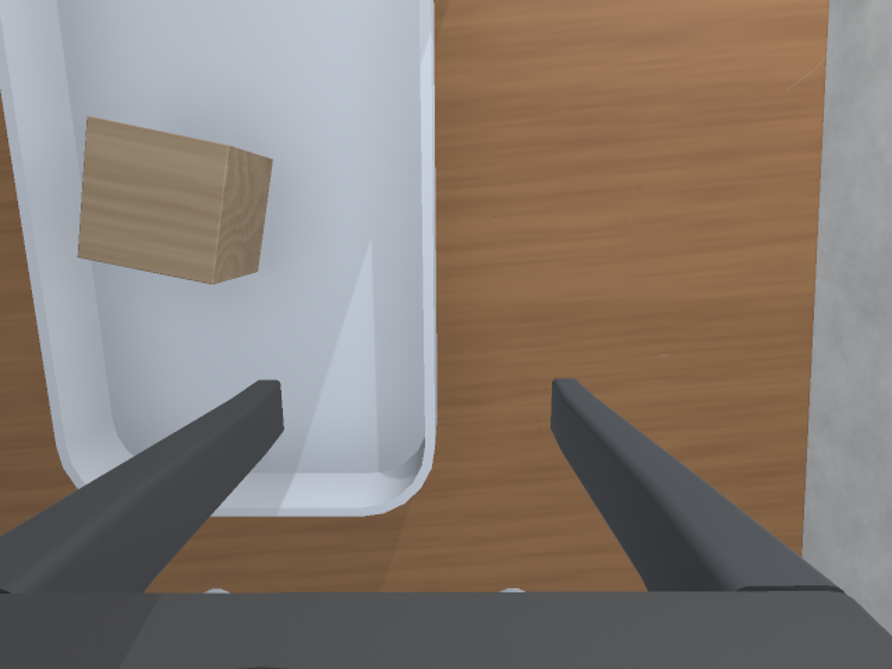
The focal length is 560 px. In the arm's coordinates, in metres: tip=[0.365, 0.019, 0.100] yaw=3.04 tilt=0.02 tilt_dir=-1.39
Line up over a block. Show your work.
Block: pixel (172, 202)
Spot straight below the gripper: (428, 343)
Offset right in the picture ≈ -0.098 m
Offset up in the picture ≈ 0.060 m
Picture right, in the arm's axes = (cos(yaw), sin(yaw)) = (cos(3.04), sin(3.04)) = (-0.995, 0.101)
Picture up, in the arm's axes = (-sin(yaw), cos(yaw)) = (-0.101, -0.995)
Move = offset right * picture right + offset up * picture up = -0.098 * (-0.995, 0.101) + 0.060 * (-0.101, -0.995) = (0.091, -0.070) m
Target = tip + move = (0.365, 0.019) + (0.091, -0.070) = (0.456, -0.051) m
Distance to move = sqrt(0.091^2 + (-0.070)^2) = 0.115 m
Already lined up (within 0.02 m)? 0.115 >= 0.02, so no
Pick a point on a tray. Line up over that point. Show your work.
Tray: pixel (315, 248)
Spot straight below the gripper: (428, 343)
Offset right in the picture ≈ -0.055 m
Offset up in the picture ≈ 0.040 m
Picture right, in the arm's axes = (cos(yaw), sin(yaw)) = (cos(3.04), sin(3.04)) = (-0.995, 0.101)
Picture up, in the arm's axes = (-sin(yaw), cos(yaw)) = (-0.101, -0.995)
Move = offset right * picture right + offset up * picture up = -0.055 * (-0.995, 0.101) + 0.040 * (-0.101, -0.995) = (0.051, -0.045) m
Target = tip + move = (0.365, 0.019) + (0.051, -0.045) = (0.416, -0.026) m
Distance to move = sqrt(0.051^2 + (-0.045)^2) = 0.068 m
Already lined up (within 0.02 m)? 0.068 >= 0.02, so no
